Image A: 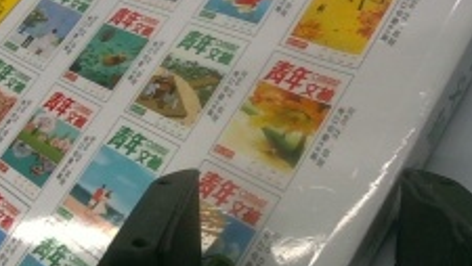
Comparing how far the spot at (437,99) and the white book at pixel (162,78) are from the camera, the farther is the white book at pixel (162,78).
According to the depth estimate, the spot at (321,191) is 9.0 centimeters from the camera.
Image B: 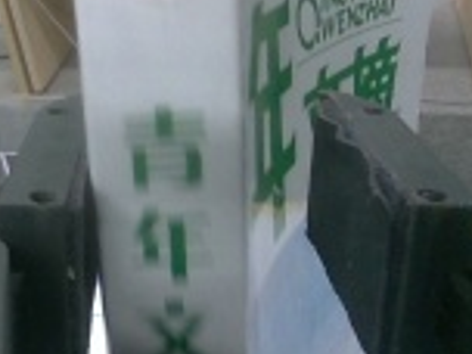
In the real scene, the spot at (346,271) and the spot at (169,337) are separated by 2.4 centimeters, point to point.
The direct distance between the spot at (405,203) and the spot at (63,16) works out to 192.3 centimeters.
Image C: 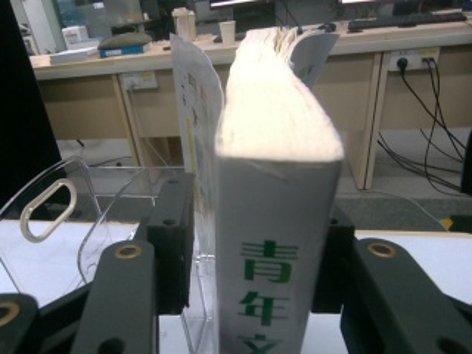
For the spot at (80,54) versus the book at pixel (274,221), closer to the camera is the book at pixel (274,221).
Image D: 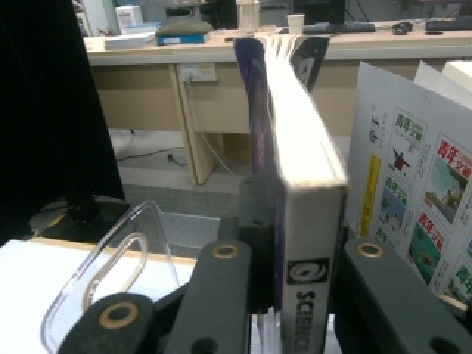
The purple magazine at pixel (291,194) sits 5.2 centimeters from the camera.
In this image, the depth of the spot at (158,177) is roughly 193.3 centimeters.
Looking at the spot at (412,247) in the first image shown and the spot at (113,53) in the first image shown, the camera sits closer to the spot at (412,247) in the first image shown.
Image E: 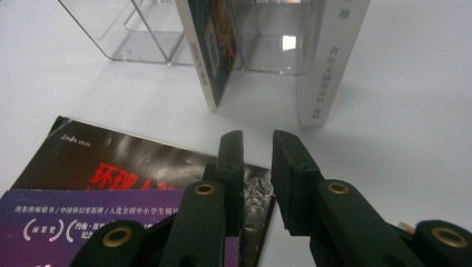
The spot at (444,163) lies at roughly 14.5 centimeters from the camera.
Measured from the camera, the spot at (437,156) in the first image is 11.0 centimeters away.
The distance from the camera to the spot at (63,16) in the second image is 187.0 centimeters.
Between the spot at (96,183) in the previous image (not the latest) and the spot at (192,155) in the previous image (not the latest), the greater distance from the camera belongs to the spot at (192,155) in the previous image (not the latest).
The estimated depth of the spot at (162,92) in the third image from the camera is 154.2 centimeters.
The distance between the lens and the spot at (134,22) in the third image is 464.5 centimeters.
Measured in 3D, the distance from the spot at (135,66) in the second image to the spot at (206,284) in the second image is 2.8 centimeters.
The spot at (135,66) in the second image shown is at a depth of 7.4 centimeters.
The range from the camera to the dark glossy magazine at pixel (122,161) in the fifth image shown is 18.9 centimeters.
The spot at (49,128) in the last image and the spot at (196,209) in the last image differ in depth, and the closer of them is the spot at (196,209) in the last image.
